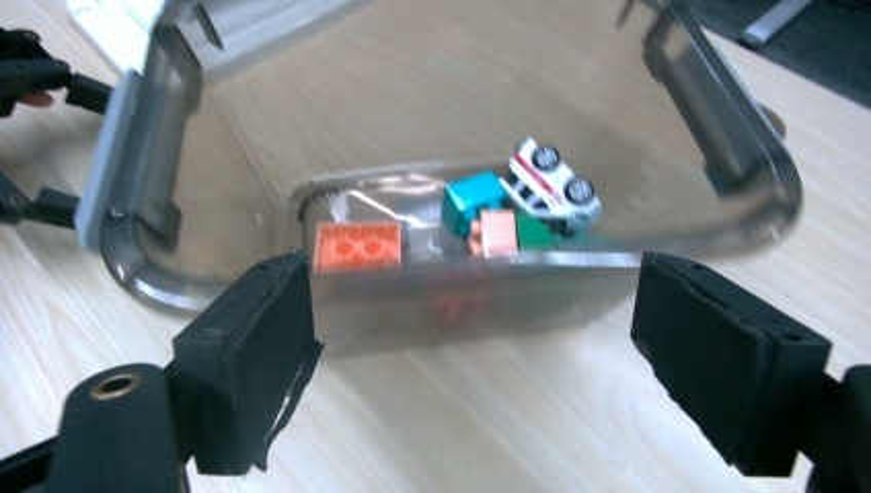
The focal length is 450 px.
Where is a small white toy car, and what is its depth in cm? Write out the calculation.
Pixel: (551, 194)
Opposite edges: (513, 155), (585, 226)
Span in pixels = √((585 − 513)² + (226 − 155)²) = 101 px
Physical span ≈ 6.0 cm
Depth = focal length × physical span / span in pixels = 450 × 6.0 / 101 = 26.7 cm
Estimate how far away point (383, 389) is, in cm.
24.3
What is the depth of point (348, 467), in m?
0.224
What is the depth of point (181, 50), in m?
0.190
